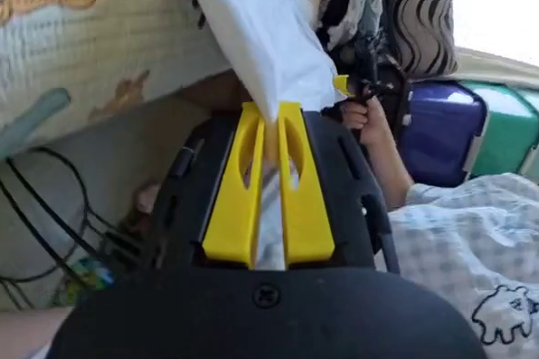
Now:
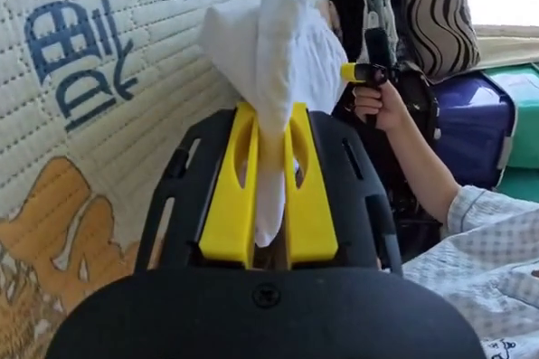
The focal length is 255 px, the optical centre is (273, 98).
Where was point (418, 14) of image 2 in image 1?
[404, 10]
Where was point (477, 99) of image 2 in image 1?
[450, 98]
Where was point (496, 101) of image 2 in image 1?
[469, 101]
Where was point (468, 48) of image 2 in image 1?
[446, 54]
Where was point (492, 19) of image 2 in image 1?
[475, 46]
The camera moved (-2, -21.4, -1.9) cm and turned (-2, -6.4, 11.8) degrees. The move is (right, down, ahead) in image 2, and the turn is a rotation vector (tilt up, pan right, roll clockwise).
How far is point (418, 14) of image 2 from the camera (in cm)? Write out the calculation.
Match in image 1: (404, 10)
Lens distortion: too large to triangulate
Depth: about 105.0 cm
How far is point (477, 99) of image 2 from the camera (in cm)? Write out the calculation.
Match in image 1: (450, 98)
Lens distortion: too large to triangulate
Depth: about 89.8 cm
